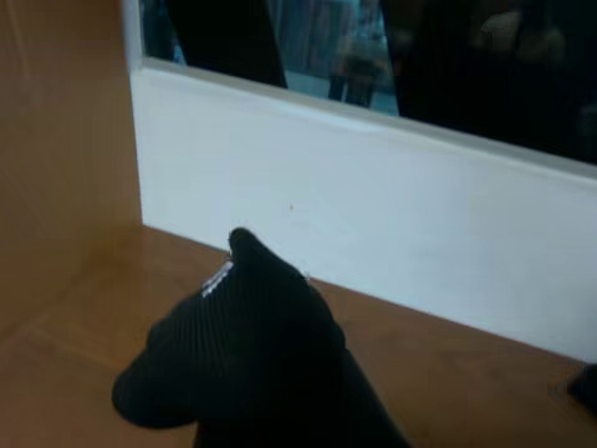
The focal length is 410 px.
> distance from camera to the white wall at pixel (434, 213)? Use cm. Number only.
74.3
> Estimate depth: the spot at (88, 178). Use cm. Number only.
76.6
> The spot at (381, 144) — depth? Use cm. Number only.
71.0
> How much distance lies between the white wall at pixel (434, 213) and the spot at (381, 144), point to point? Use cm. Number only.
16.4
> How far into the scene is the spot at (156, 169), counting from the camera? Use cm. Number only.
89.1
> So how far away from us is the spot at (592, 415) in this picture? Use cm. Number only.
69.4
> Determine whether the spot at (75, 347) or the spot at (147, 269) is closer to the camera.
spot at (75, 347)
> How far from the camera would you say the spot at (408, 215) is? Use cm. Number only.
76.1
